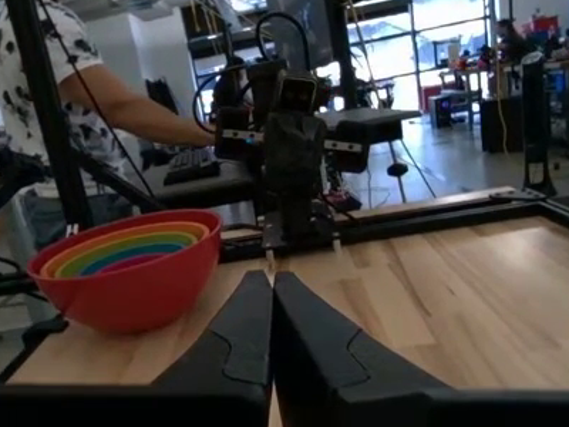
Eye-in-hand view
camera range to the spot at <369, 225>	31.6 inches
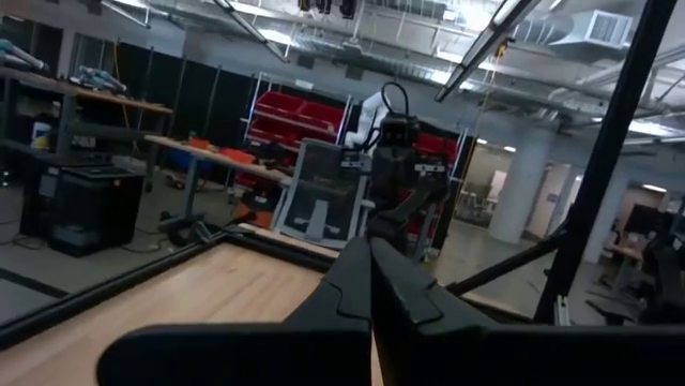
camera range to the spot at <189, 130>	159.5 inches
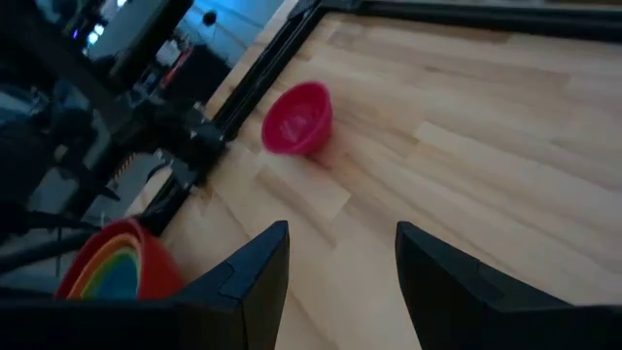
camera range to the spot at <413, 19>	18.0 inches
